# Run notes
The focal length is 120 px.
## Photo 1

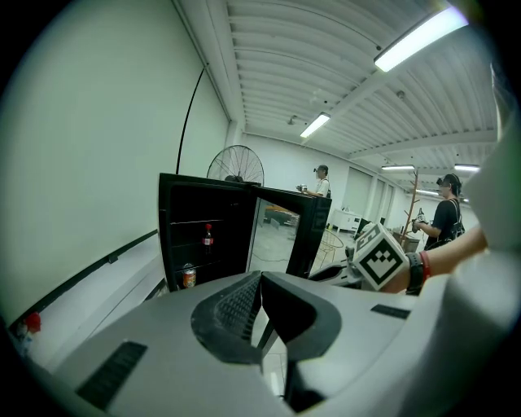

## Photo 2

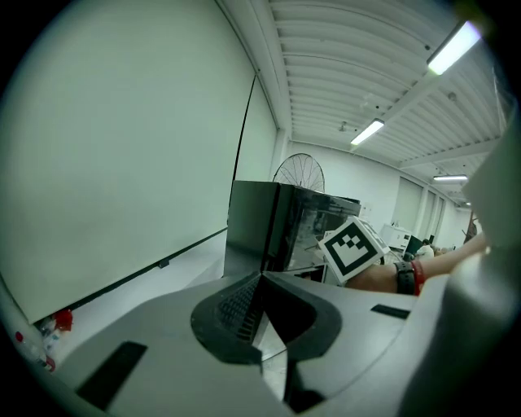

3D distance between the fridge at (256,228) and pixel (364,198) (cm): 436
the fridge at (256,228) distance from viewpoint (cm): 32
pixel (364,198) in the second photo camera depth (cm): 313
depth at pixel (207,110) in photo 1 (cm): 152
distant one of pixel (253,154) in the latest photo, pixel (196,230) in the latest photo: pixel (253,154) in the latest photo
